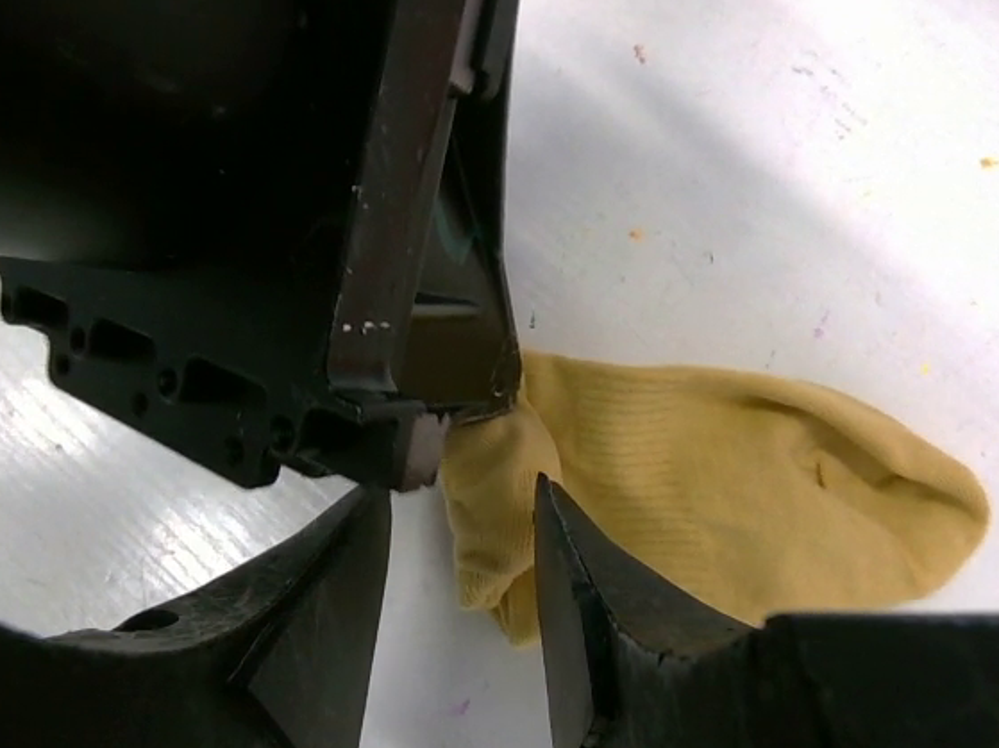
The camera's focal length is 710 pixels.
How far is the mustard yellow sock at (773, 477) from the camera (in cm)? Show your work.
Actual span ≈ 12.9 cm
Edges: (447, 505), (958, 462)
Span in pixels = sqrt((958 - 447)^2 + (505 - 462)^2) = 513 px
Distance = focal length * actual span / span in pixels = 710 * 12.9 / 513 = 17.9 cm
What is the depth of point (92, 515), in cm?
17.9
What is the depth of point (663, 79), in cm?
20.3
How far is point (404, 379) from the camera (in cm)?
12.6
